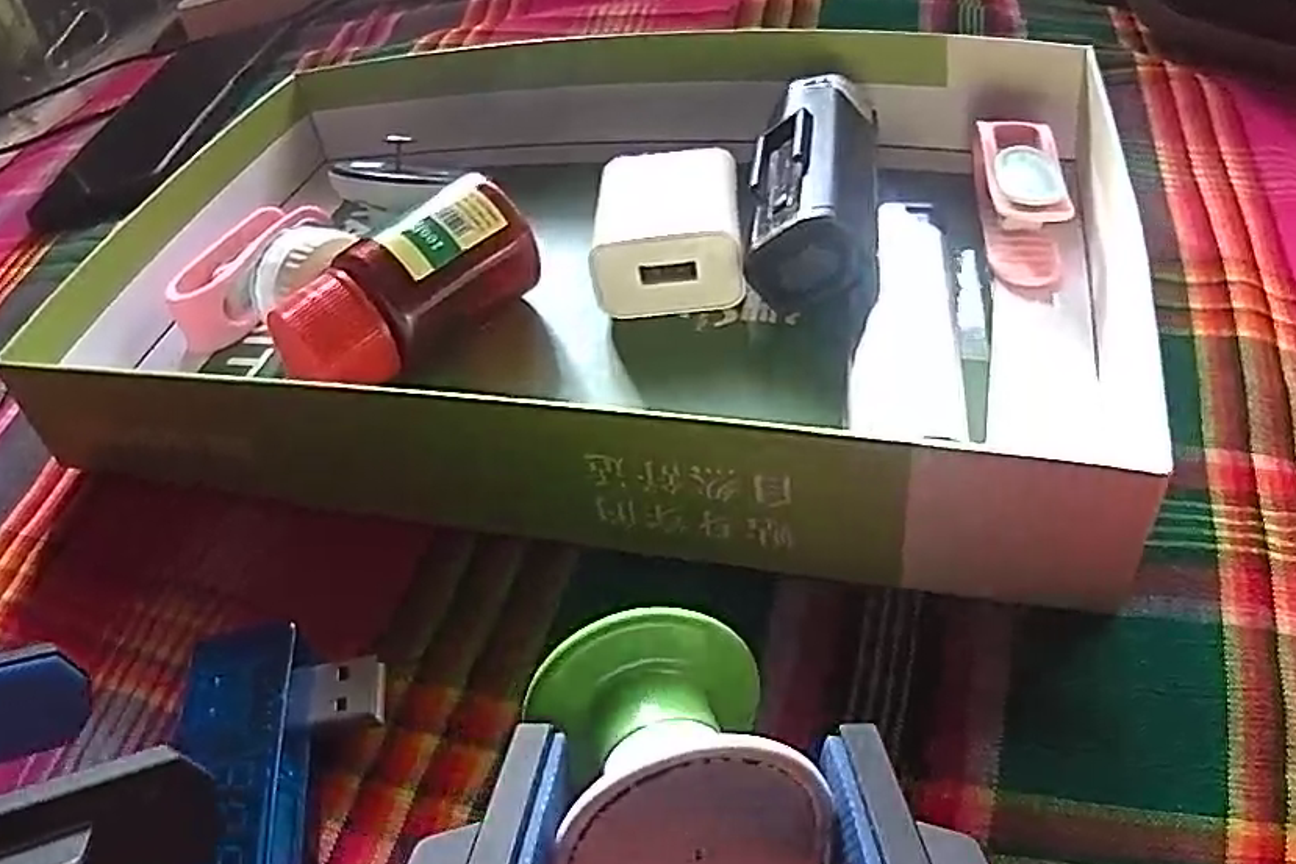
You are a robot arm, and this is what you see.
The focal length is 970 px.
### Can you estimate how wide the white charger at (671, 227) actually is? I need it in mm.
32

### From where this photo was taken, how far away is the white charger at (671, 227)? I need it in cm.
20

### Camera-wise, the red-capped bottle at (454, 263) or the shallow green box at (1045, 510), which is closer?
shallow green box

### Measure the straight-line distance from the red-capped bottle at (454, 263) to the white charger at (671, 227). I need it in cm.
5

